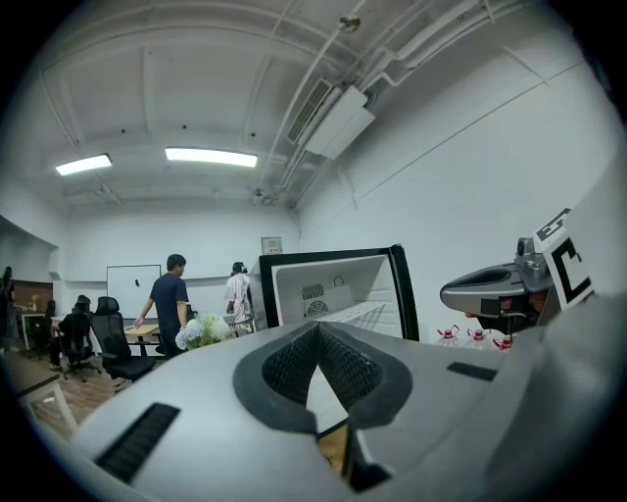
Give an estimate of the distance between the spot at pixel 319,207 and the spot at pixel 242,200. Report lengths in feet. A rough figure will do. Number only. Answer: 6
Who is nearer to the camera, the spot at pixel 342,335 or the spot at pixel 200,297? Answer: spot at pixel 342,335
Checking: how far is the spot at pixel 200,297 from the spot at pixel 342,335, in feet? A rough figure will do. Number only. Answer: 10
